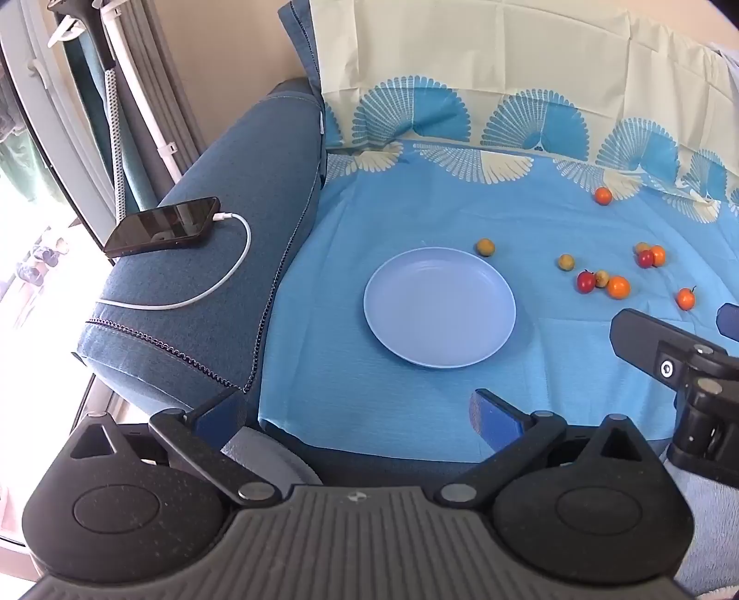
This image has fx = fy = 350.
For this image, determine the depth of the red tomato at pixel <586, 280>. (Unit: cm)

42.4 centimeters

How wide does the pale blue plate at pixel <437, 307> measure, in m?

0.195 meters

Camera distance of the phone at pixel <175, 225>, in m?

0.346 meters

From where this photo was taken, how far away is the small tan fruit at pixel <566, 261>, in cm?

45.4 centimeters

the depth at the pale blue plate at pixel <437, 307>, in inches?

17.4 inches

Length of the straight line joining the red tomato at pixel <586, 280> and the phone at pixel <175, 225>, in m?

0.549 meters

